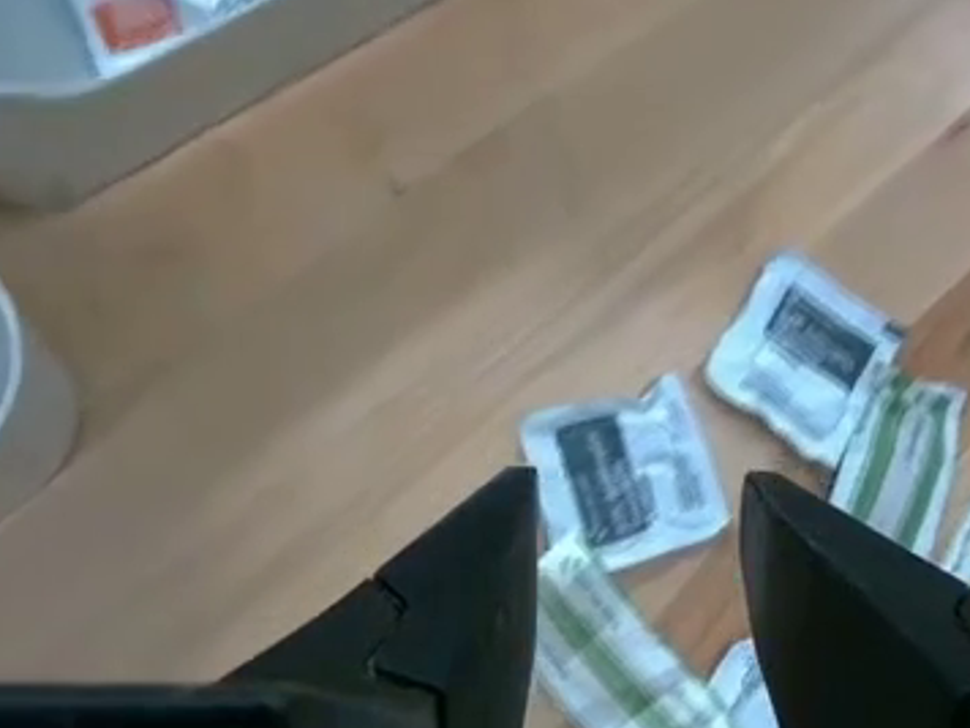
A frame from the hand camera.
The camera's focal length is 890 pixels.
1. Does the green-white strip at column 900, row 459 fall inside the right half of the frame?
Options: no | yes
yes
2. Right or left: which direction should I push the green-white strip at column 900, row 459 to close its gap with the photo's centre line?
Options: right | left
left
